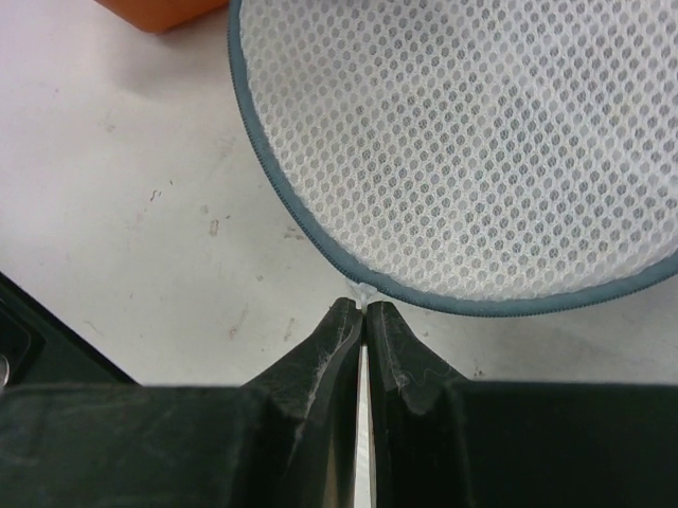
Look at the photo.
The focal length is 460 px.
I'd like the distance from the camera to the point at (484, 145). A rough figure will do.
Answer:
13 cm
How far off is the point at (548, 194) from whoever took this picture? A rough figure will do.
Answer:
13 cm
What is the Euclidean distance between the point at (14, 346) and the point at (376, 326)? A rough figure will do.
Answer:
33 cm
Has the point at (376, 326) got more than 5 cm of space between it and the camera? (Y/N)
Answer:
Y
